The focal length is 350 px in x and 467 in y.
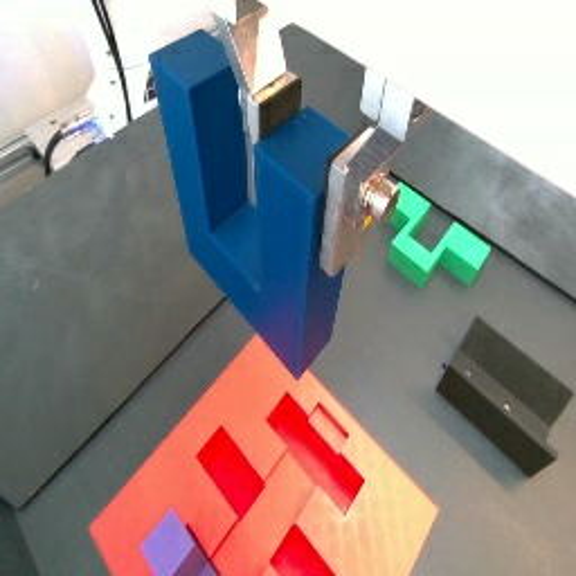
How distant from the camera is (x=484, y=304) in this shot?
503mm

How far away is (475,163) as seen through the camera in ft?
1.829

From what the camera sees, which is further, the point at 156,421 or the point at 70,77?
the point at 70,77

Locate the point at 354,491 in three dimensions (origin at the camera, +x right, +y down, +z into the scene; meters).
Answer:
(0.077, 0.159, 0.370)

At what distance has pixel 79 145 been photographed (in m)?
0.627

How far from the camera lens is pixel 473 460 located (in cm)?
40.1

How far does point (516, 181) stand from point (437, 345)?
0.790 ft

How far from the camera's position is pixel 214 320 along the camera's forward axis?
487 mm

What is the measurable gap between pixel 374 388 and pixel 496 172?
0.334m

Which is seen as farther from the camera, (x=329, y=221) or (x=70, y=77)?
(x=70, y=77)

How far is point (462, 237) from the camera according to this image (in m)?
0.523

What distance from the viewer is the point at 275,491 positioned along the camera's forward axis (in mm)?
343

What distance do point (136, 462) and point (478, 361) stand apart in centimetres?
42.8

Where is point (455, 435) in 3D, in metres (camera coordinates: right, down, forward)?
(0.207, 0.129, 0.414)

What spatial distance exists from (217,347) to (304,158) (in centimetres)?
36.2

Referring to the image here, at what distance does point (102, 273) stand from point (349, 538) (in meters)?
0.339

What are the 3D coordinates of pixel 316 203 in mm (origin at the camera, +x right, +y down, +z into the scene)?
(12, -23, 124)

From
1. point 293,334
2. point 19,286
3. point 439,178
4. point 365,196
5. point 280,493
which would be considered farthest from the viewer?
point 439,178

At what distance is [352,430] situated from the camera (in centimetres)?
36.1

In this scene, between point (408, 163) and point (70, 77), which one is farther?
point (70, 77)

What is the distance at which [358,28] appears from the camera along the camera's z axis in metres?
0.078

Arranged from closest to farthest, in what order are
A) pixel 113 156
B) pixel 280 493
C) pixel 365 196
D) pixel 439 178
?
pixel 365 196
pixel 280 493
pixel 113 156
pixel 439 178
